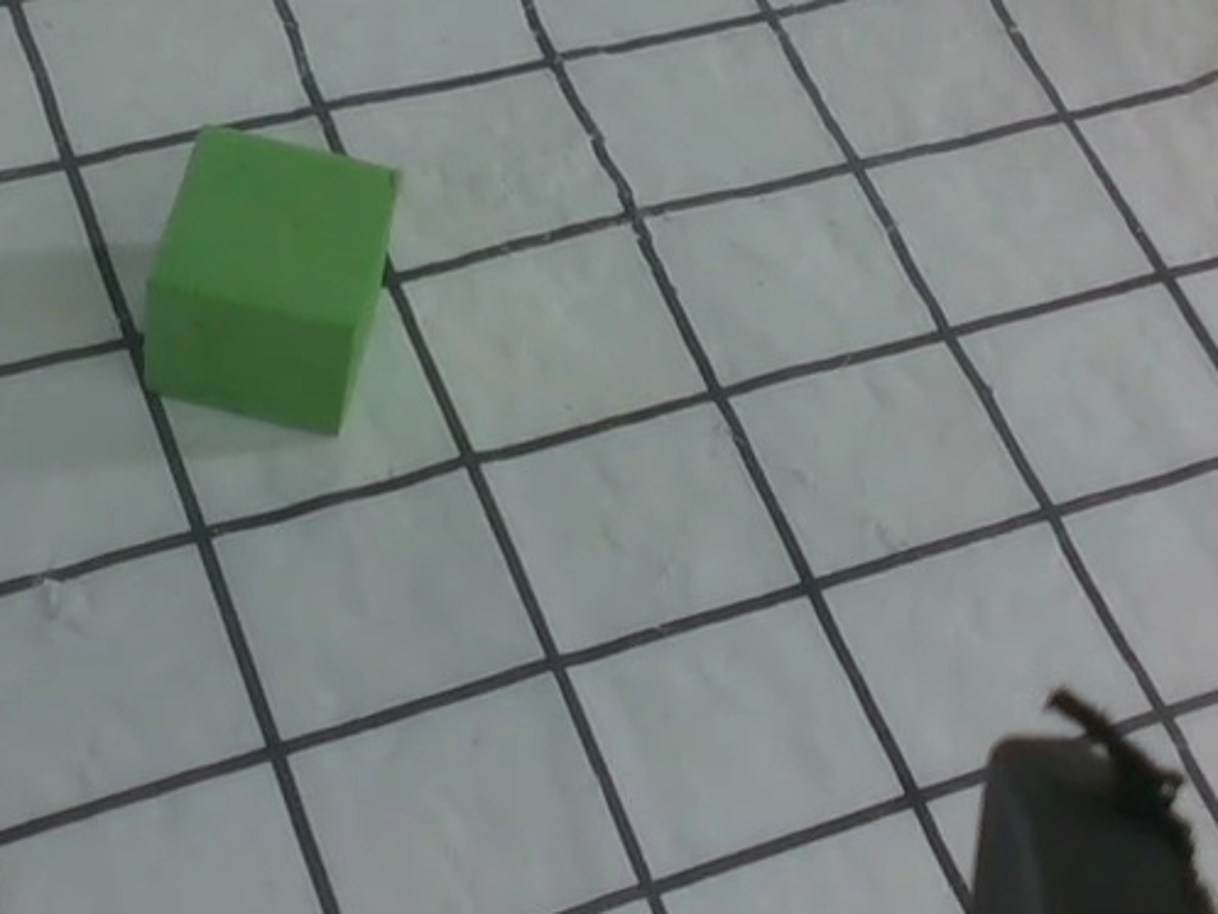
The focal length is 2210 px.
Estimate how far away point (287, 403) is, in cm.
38.2
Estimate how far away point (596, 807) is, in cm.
35.8
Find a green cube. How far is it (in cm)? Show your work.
Pixel: (278, 234)
Opposite edges: (235, 413), (299, 149)
Size in pixels = sqrt((299 - 235)**2 + (413 - 149)**2) = 272 px
Physical size ~ 4.7 cm
Depth = focal length * physical size / size in pixels = 2210 * 4.7 / 272 = 38.2 cm
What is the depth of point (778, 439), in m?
0.403
